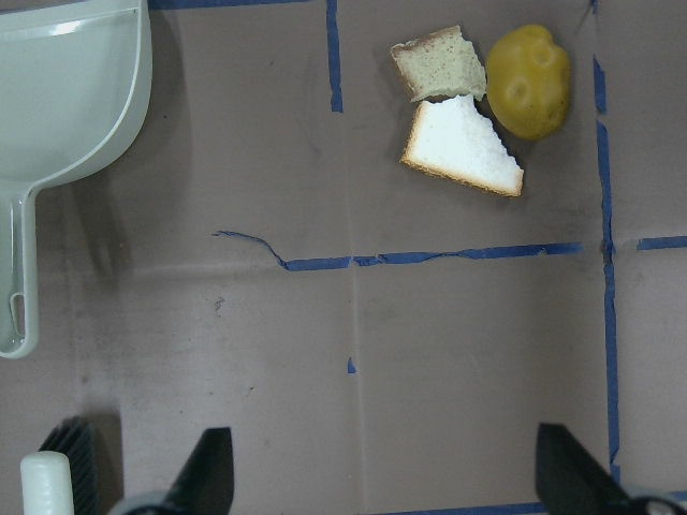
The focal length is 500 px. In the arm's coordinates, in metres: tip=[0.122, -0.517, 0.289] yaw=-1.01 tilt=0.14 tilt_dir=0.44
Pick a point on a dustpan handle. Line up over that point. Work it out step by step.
Dustpan handle: at (17, 217)
Spot straight below the gripper: (355, 330)
Gap right in the image ≈ -0.257 m
Gap up in the image ≈ 0.101 m
Image right, in the arm's axes = (cos(yaw), sin(yaw)) = (cos(-1.01), sin(-1.01)) = (0.532, -0.847)
Image up, in the arm's axes = (-sin(yaw), cos(yaw)) = (0.847, 0.532)
Move = gap right * image right + gap up * image up = -0.257 * (0.532, -0.847) + 0.101 * (0.847, 0.532) = (-0.051, 0.271) m
Goal = tip + move = (0.122, -0.517) + (-0.051, 0.271) = (0.071, -0.246) m
Distance to move = sqrt((-0.051)^2 + 0.271^2) = 0.276 m
Lined up before moving (within 0.02 m)? 0.276 >= 0.02, so no
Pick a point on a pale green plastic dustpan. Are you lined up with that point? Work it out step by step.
Pale green plastic dustpan: at (75, 59)
Spot straight below the gripper: (355, 330)
Gap right in the image ≈ -0.240 m
Gap up in the image ≈ 0.246 m
Image right, in the arm's axes = (cos(yaw), sin(yaw)) = (cos(-1.01), sin(-1.01)) = (0.532, -0.847)
Image up, in the arm's axes = (-sin(yaw), cos(yaw)) = (0.847, 0.532)
Move = gap right * image right + gap up * image up = -0.240 * (0.532, -0.847) + 0.246 * (0.847, 0.532) = (0.081, 0.334) m
Goal = tip + move = (0.122, -0.517) + (0.081, 0.334) = (0.203, -0.183) m
Distance to move = sqrt(0.081^2 + 0.334^2) = 0.344 m
Lined up (within 0.02 m)? 0.344 >= 0.02, so no
